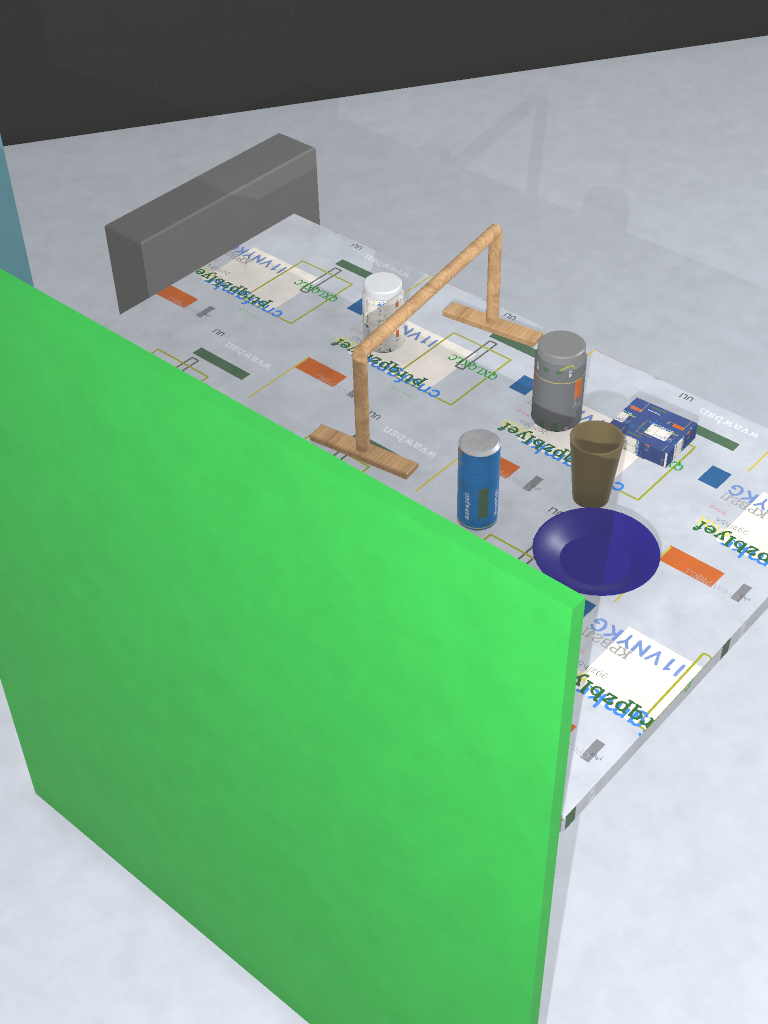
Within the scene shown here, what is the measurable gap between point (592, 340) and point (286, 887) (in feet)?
6.556

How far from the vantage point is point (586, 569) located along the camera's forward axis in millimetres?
1766

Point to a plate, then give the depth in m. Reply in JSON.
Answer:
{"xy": [596, 551], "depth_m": 1.790}

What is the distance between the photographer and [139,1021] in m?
2.270

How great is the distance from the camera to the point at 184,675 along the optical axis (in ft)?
6.107

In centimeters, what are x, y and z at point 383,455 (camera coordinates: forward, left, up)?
(192.5, 0.1, 7.7)

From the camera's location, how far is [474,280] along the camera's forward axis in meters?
3.838

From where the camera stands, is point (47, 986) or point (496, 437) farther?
point (47, 986)

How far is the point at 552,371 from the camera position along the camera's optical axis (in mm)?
1899

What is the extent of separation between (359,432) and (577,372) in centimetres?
30.6

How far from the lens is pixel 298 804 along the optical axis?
1.835 metres

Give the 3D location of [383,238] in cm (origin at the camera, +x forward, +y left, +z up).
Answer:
(400.5, 0.1, 77.8)

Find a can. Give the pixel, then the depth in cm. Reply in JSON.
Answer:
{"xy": [478, 479], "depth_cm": 176.3}

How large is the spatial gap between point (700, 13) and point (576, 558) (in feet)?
11.840

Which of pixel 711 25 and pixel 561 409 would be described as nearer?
pixel 561 409

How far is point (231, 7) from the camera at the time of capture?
435.9 centimetres

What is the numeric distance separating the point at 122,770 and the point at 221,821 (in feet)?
0.813

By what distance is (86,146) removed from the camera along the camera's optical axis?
174.81 inches

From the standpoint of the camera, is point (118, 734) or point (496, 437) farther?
point (118, 734)
